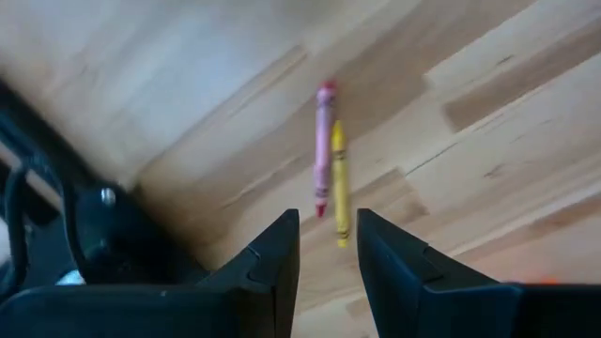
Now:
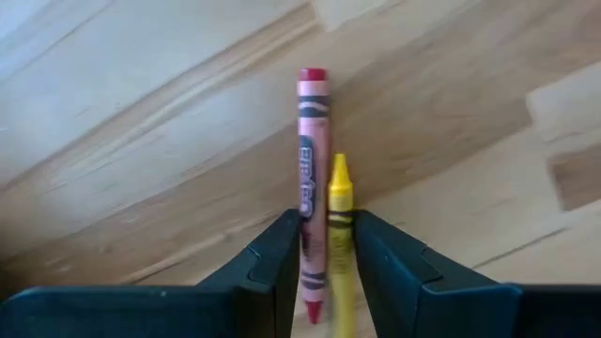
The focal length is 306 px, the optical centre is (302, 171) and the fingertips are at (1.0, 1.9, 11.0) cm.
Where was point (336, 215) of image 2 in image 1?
[335, 153]
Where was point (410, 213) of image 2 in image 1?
[370, 147]
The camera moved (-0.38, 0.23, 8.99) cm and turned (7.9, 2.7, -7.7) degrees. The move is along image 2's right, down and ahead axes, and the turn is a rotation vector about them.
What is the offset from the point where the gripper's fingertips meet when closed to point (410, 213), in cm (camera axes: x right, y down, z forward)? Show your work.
In image 1: (370, 147)
Lens distortion: small
With the camera's turn undone = (370, 147) rotated by (-7.9, -2.7, 7.7) degrees = (355, 197)
Parallax in x = 355 - 410 = -55 px
Pixels from centre = 355 - 302 = 53 px
Depth = (focal length * move right - pixels from centre * move ahead) / parallax = (306 * (-0.38) - 53 * 8.99) / (-55) = (-116.28 - 476.47) / (-55) = -592.75 / (-55) = 10.8 cm
Right of the camera = (x - centre x) * depth / focal length = (410 - 302) * 10.8 / 306 = 3.8 cm
Down from the camera = (y - centre y) * depth / focal length = (213 - 171) * 10.8 / 306 = 1.5 cm
Offset = (right, down, depth) - fingertips = (3.8, 1.5, 10.8) - (1.0, 1.9, 11.0) = (2.8, -0.4, -0.2) cm
If I closed now, would that point be between the fingertips? maybe
